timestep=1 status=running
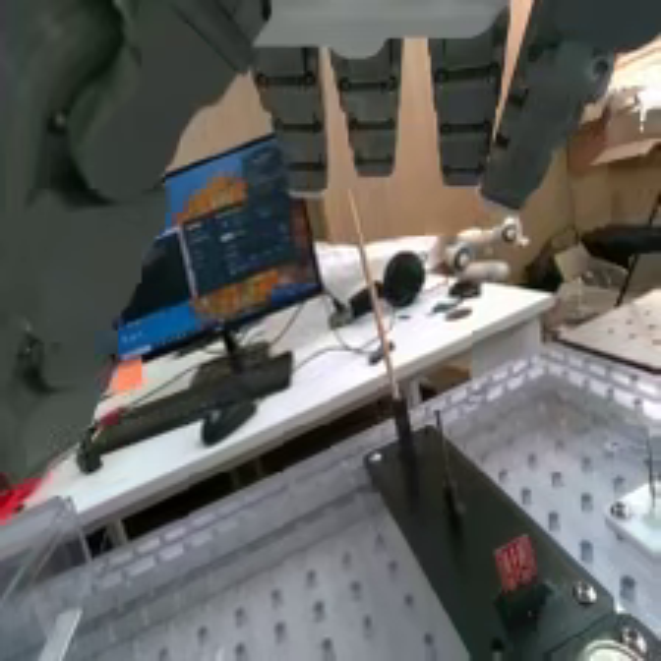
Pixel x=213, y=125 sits 2.49 m from the camera.
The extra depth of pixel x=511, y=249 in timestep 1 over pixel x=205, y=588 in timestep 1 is 2.68 m.
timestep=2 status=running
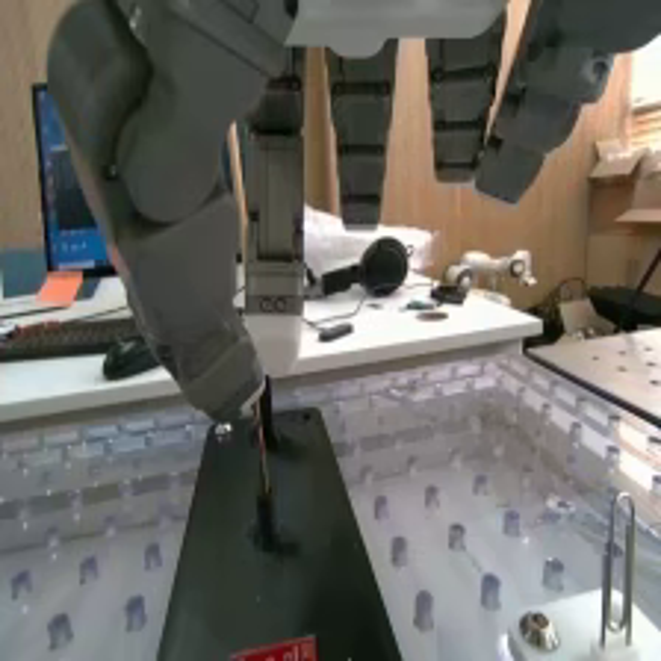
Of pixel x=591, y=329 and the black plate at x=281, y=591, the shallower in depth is the black plate at x=281, y=591.
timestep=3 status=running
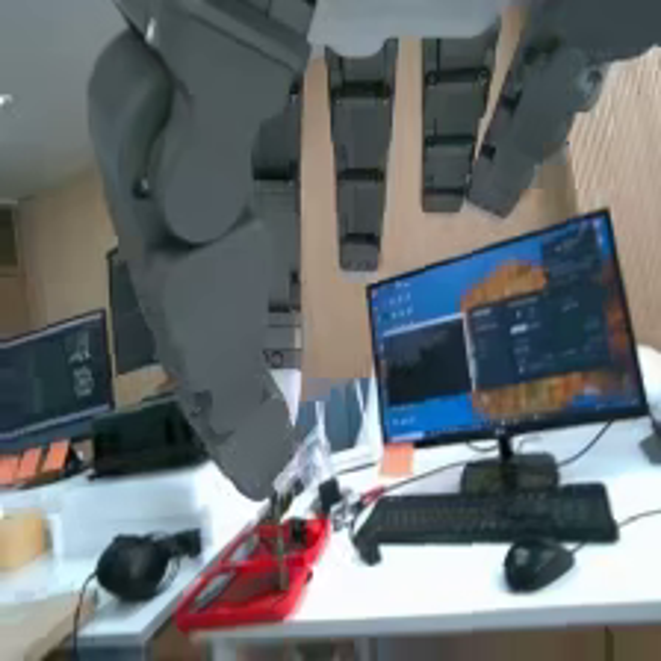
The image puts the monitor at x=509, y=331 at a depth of 0.89 m.
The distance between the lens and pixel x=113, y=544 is 0.78 m.
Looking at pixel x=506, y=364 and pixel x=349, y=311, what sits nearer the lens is pixel x=506, y=364.
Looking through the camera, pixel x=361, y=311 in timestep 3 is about 2.68 m away.
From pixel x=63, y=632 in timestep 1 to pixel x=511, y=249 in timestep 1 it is 3.13 m.
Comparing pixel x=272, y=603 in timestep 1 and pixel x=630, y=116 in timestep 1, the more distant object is pixel x=630, y=116 in timestep 1.
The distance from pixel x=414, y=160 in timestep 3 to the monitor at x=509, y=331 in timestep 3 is 1.87 m.
